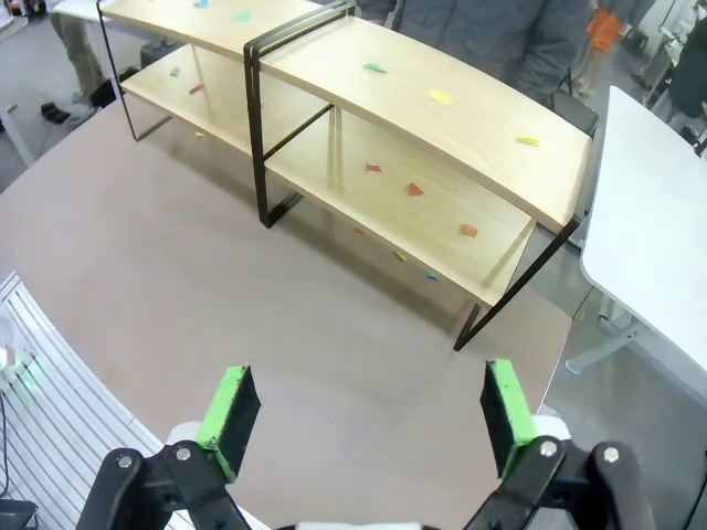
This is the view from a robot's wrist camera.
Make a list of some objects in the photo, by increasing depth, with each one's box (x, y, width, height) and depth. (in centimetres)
1. yellow paper piece: [429, 89, 26, 17], 42.8 cm
2. orange paper piece: [458, 224, 20, 13], 56.4 cm
3. ribbed metal panel: [0, 275, 162, 255], 59.9 cm
4. white table: [567, 87, 140, 286], 83.9 cm
5. black shoe: [41, 103, 30, 22], 208.5 cm

